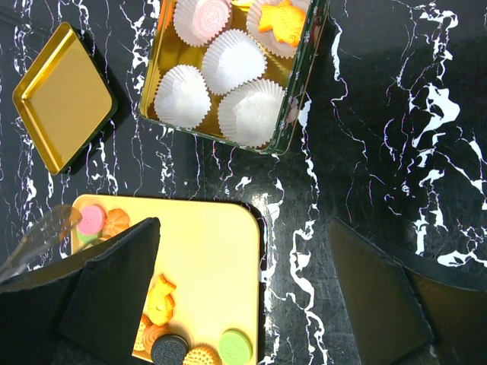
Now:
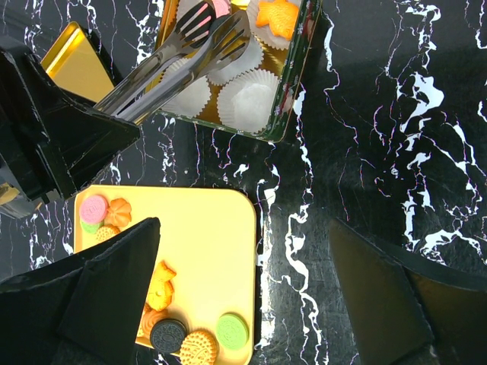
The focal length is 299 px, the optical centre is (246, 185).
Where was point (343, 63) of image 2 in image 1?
[352, 72]
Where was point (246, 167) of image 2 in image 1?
[249, 180]
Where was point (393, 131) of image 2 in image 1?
[405, 146]
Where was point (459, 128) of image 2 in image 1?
[476, 144]
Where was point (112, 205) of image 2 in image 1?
[109, 216]
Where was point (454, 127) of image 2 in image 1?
[470, 143]
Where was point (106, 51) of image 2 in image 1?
[100, 53]
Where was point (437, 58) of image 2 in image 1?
[453, 69]
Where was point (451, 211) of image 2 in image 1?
[465, 231]
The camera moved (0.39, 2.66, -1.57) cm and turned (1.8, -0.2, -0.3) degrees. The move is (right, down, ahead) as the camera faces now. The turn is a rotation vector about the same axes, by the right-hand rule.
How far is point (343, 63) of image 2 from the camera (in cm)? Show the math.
Same point in image 1: (352, 72)
Lens distortion: small
With the camera's turn undone = (352, 72) rotated by (-1.8, 0.2, 0.3) degrees = (353, 83)
Shift in y = 83 − 63 = 20 px
Pixels from centre = 83 − 185 = -102 px
Depth = (focal length × move down − pixels from centre × move ahead) / shift = (299 × 2.66 − (-102) × (-1.57)) / 20 = (795.34 − 160.14) / 20 = 635.2 / 20 = 31.8 cm
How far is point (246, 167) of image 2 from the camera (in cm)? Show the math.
Same point in image 1: (249, 180)
Lens distortion: small
With the camera's turn undone = (249, 180) rotated by (-1.8, 0.2, 0.3) degrees = (250, 189)
Shift in y = 189 − 167 = 22 px
Pixels from centre = 189 − 185 = 4 px
Depth = (focal length × move down − pixels from centre × move ahead) / shift = (299 × 2.66 − 4 × (-1.57)) / 22 = (795.34 − (-6.28)) / 22 = 801.62 / 22 = 36.4 cm
